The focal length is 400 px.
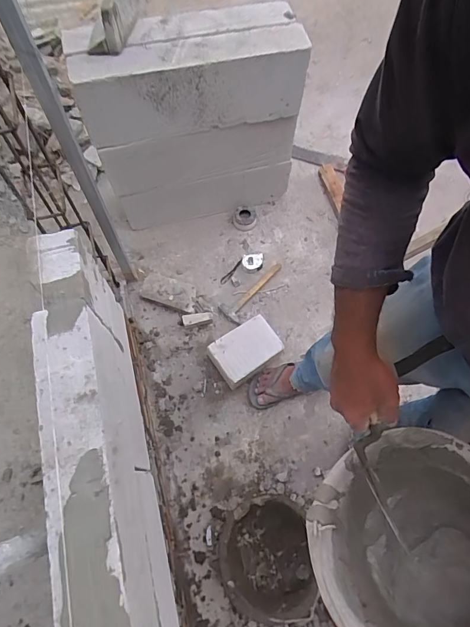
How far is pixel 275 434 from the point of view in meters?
1.20

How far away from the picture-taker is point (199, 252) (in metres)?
1.47

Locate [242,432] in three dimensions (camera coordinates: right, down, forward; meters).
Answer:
(0.022, 0.361, 1.208)

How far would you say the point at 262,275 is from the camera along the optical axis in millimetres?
1405

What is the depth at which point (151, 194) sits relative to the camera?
1365 mm

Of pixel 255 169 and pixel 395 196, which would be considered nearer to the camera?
pixel 395 196

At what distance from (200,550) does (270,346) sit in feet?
1.95

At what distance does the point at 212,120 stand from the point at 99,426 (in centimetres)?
87.7

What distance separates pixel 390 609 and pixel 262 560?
448 millimetres

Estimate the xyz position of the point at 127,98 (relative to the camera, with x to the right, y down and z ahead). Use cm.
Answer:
(-26.7, -53.7, 100.1)

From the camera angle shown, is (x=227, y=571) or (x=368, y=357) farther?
(x=227, y=571)

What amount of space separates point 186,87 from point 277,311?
71.7 cm

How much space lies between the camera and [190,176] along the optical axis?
4.301 feet

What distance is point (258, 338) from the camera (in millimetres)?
1208

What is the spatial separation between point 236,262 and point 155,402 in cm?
56.8

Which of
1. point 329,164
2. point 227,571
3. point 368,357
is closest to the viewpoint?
point 368,357

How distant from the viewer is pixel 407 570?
0.62 m

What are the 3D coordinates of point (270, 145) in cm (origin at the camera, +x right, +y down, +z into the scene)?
(11.3, -53.2, 126.4)

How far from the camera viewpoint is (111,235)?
3.874 feet

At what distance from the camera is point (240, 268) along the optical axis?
1410mm

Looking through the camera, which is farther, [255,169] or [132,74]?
[255,169]

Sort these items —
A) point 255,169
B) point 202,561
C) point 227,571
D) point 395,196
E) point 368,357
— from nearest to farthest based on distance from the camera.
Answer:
point 395,196 → point 368,357 → point 227,571 → point 202,561 → point 255,169

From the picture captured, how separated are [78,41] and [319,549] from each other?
1.26 meters
